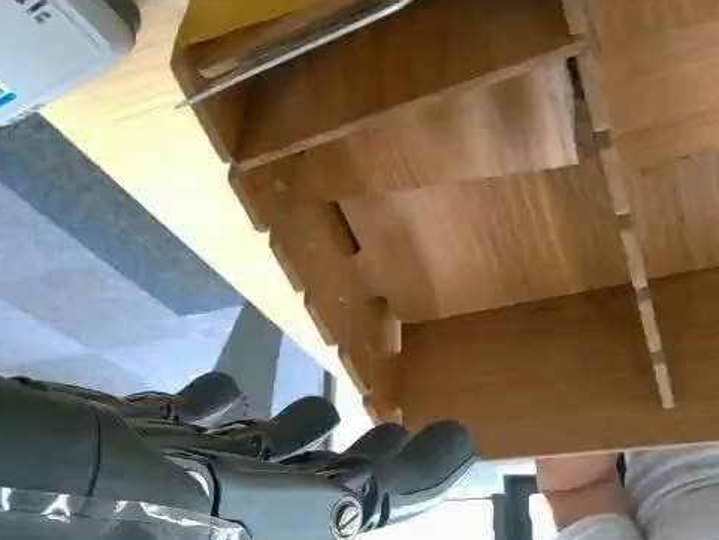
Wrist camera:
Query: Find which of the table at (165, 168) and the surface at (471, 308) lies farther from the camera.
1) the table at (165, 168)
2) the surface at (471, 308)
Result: 1
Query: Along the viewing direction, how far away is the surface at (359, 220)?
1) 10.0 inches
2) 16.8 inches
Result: 1
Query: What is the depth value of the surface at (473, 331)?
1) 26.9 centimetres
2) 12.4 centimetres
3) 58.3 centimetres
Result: 1
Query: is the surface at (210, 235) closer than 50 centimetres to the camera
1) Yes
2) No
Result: 1
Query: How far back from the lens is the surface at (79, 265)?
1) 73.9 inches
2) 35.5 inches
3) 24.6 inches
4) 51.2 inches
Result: 1
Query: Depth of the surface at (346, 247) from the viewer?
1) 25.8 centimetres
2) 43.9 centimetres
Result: 1
